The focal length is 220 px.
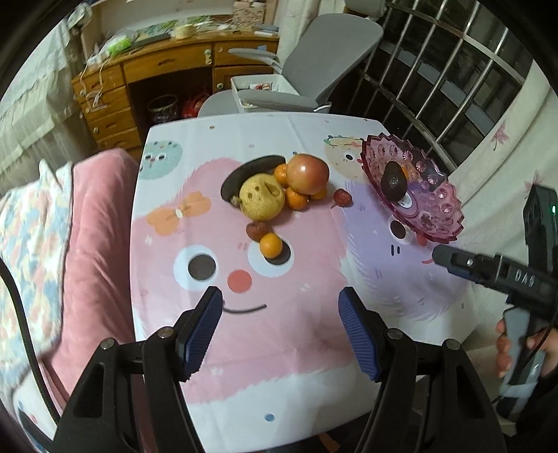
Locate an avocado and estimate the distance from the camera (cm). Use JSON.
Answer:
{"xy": [394, 181], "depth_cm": 35.9}

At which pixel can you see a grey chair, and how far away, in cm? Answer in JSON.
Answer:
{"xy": [314, 70], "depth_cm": 60.6}

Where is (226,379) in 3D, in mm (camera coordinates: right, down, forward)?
(-67, 187, 229)

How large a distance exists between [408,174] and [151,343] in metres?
0.557

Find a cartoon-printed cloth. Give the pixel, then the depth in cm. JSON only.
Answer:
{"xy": [244, 348], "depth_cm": 25.2}

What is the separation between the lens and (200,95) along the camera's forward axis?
1187 mm

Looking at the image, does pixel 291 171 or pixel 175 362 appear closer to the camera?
pixel 175 362

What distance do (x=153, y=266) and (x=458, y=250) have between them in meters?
0.369

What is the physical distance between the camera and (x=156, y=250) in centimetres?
29.1

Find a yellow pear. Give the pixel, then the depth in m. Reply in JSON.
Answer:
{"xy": [262, 198], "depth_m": 0.286}

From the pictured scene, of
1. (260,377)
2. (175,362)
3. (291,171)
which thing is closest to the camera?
(175,362)

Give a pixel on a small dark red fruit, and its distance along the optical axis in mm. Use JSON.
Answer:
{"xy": [256, 230], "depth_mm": 303}

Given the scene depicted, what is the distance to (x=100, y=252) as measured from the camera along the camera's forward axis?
40.6 centimetres

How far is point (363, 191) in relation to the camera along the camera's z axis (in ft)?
1.327

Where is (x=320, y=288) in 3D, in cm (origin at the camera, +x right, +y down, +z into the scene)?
(6.2, 7.5, 30.4)

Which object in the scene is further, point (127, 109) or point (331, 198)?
point (127, 109)

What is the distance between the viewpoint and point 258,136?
16.94 inches

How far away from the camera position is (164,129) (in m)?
0.409

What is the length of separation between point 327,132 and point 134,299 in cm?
52.9

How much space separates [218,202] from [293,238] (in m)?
0.136

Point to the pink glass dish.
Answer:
(439, 223)

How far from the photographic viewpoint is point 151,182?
0.341 metres

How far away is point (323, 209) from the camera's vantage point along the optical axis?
1.205 ft
